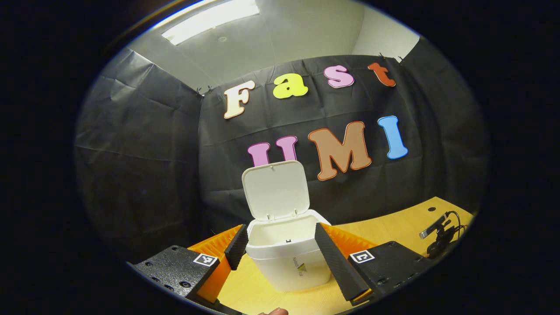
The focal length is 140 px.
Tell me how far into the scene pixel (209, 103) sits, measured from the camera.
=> 37.5 in from the camera.
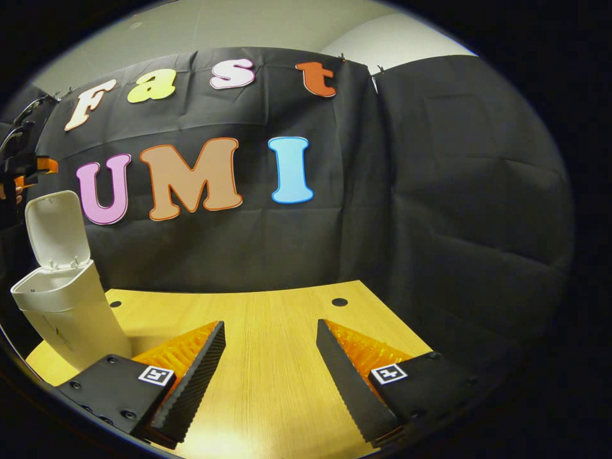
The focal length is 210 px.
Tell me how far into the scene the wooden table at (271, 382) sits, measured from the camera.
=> 11.0 in from the camera.
